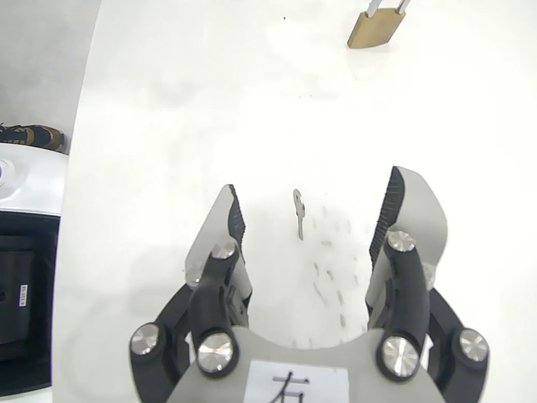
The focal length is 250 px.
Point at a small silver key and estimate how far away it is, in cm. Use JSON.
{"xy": [298, 201], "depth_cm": 17.3}
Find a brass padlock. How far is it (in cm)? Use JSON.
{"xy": [375, 27], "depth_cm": 21.8}
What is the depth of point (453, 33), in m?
0.26
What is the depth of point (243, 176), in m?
0.17
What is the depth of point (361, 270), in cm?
16.8
